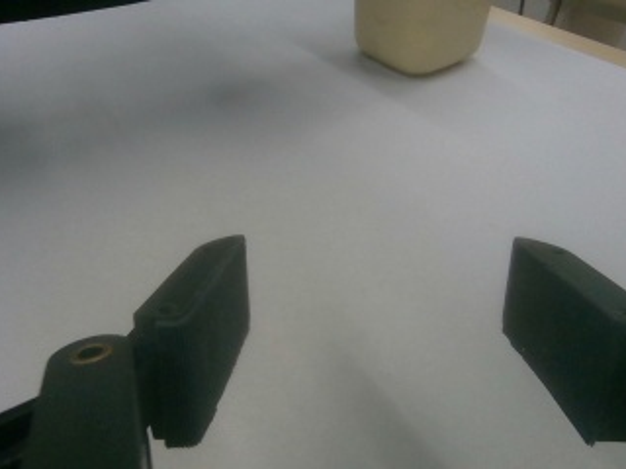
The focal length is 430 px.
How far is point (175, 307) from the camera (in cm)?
7.0
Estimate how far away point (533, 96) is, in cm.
30.9
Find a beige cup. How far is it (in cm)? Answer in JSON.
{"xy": [419, 34], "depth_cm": 29.7}
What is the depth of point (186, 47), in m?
0.362
